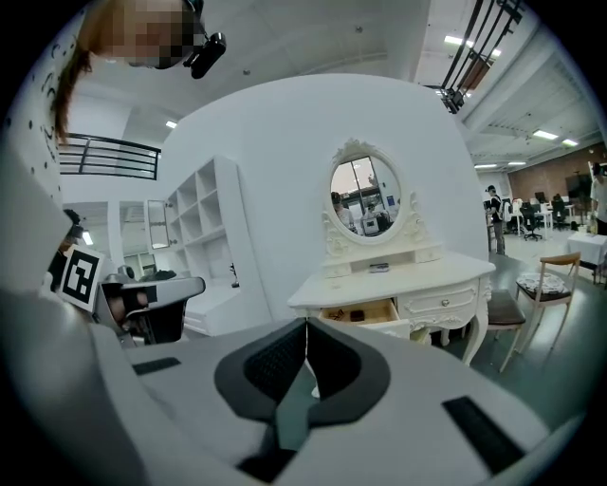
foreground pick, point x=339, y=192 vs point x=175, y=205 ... point x=339, y=192
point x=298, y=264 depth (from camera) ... 1113 mm
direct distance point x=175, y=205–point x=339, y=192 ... 1773 mm
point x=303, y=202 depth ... 1034 mm
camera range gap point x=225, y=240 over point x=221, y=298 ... 415 mm
